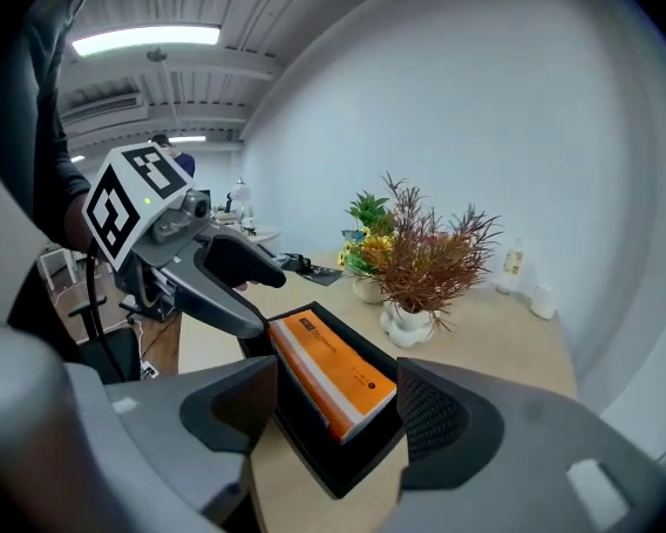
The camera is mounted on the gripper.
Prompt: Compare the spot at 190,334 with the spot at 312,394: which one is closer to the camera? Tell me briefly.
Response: Pretty sure it's the spot at 312,394.

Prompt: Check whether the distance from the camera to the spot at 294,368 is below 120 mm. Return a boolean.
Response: false

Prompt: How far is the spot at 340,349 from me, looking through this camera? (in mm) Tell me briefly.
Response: Depth: 182 mm.

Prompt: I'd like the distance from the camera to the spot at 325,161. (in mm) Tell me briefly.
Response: It's about 1405 mm away.

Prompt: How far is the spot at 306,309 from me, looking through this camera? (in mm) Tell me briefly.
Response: 252 mm.

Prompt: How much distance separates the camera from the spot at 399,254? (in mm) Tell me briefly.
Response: Around 255 mm.

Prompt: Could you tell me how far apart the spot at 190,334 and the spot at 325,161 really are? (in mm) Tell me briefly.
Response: Close to 1550 mm.

